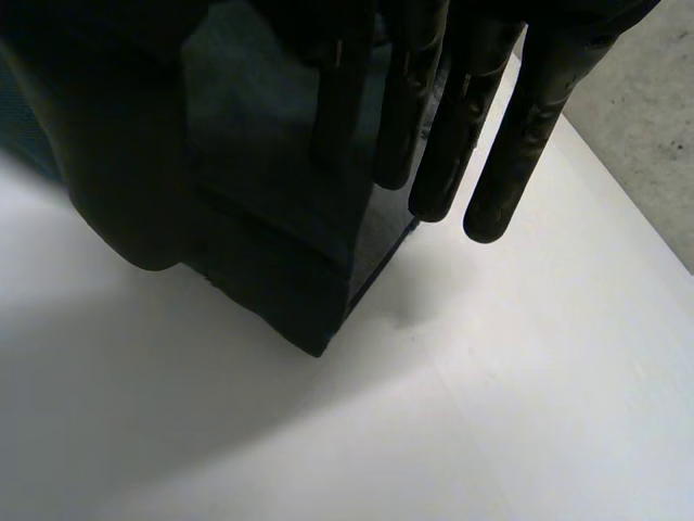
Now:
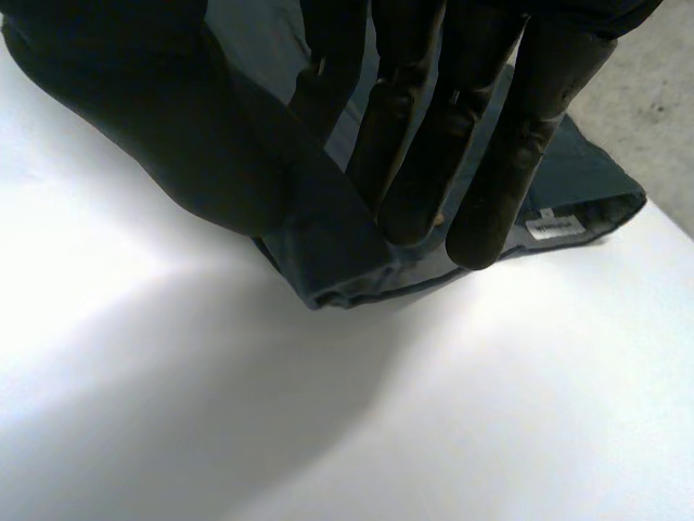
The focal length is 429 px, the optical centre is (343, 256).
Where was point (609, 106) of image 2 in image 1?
[631, 139]
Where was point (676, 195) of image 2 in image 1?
[683, 232]
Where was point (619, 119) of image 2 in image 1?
[639, 152]
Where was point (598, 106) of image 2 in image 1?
[620, 137]
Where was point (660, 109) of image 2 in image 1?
[680, 147]
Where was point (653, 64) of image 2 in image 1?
[679, 103]
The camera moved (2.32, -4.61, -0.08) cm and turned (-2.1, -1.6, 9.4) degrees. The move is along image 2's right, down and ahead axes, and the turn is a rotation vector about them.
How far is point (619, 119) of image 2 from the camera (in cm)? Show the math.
In image 1: (639, 152)
Lens distortion: small
Corrected for the turn = (639, 152) rotated by (2.1, 1.6, -9.4) degrees = (638, 83)
Parallax in y = 83 − 119 = -36 px
Pixels from centre = 83 − 256 = -173 px
Depth = (focal length × move down − pixels from centre × move ahead) / parallax = (429 × (-4.61) − (-173) × (-0.08)) / (-36) = (-1977.69 − 13.84) / (-36) = -1991.53 / (-36) = 55.3 cm
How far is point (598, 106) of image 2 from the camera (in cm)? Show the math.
In image 1: (620, 137)
Lens distortion: small
Corrected for the turn = (620, 137) rotated by (2.1, 1.6, -9.4) degrees = (616, 71)
Parallax in y = 71 − 106 = -35 px
Pixels from centre = 71 − 256 = -185 px
Depth = (focal length × move down − pixels from centre × move ahead) / parallax = (429 × (-4.61) − (-185) × (-0.08)) / (-35) = (-1977.69 − 14.8) / (-35) = -1992.49 / (-35) = 56.9 cm
